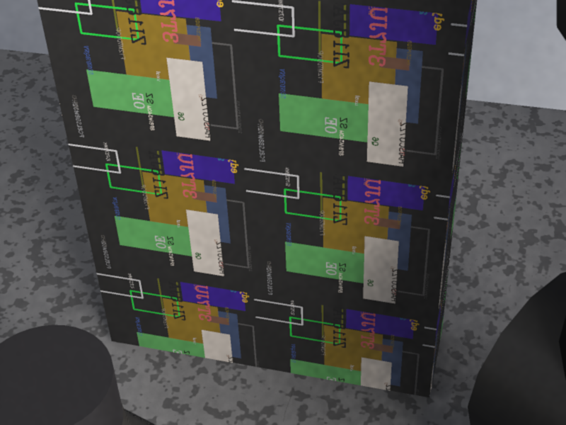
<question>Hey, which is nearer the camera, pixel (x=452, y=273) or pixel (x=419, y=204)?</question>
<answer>pixel (x=419, y=204)</answer>
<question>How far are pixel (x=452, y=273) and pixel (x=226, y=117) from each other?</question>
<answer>237 millimetres</answer>
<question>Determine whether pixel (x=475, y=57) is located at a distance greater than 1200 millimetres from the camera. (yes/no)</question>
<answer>yes</answer>
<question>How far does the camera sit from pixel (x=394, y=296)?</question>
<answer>551 millimetres</answer>
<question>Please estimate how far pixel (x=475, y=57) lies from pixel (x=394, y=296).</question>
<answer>1763 millimetres</answer>
